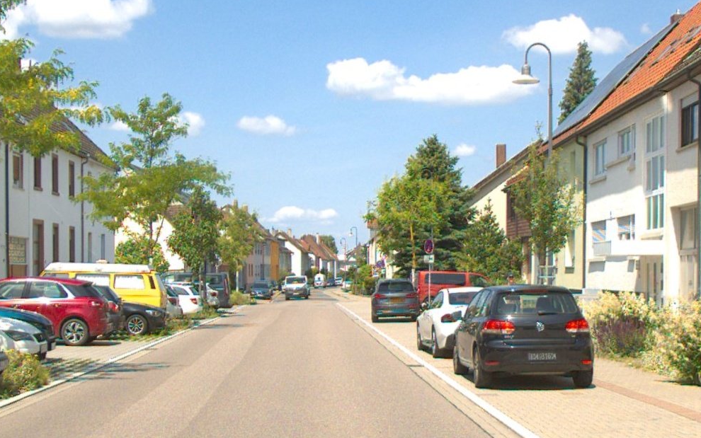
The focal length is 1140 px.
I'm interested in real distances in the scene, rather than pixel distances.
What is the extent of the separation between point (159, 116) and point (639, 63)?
17.9 meters

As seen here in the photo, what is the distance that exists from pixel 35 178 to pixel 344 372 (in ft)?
109

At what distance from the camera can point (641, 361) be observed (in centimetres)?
2077

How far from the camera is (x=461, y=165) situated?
80034 millimetres

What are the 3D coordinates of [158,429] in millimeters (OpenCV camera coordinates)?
(-2047, 2134, 12045)

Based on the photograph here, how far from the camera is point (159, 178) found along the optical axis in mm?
37276

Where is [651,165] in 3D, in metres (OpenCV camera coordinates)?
(8.99, -1.53, 34.34)

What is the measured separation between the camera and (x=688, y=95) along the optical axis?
31.0m

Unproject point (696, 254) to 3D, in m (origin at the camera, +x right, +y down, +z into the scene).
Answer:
(9.28, 0.92, 30.75)

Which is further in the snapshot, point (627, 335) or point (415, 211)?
point (415, 211)

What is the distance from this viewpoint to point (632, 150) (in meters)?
36.7

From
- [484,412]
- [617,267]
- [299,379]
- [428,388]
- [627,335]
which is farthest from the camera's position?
[617,267]

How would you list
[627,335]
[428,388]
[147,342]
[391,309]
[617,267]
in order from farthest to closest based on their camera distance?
1. [391,309]
2. [617,267]
3. [147,342]
4. [627,335]
5. [428,388]

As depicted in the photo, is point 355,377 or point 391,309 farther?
point 391,309

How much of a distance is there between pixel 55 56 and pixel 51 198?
3444cm

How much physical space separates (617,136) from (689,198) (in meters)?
8.27

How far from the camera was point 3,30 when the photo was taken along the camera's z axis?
60.0ft

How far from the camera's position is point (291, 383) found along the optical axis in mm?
17518

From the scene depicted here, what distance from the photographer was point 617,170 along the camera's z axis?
38.3 metres

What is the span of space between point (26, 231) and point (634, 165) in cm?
2538

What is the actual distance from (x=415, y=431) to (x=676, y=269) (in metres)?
22.0

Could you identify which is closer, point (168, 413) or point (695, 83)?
point (168, 413)

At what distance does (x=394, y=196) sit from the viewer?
4889 centimetres
